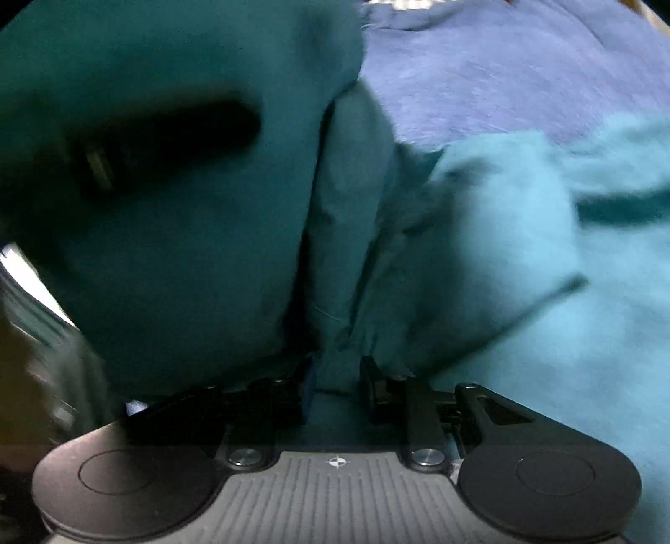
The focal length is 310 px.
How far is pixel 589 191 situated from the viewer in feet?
0.572

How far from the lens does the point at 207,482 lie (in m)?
0.049

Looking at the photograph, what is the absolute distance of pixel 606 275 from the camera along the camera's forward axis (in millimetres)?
138

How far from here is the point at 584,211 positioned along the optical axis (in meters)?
0.171
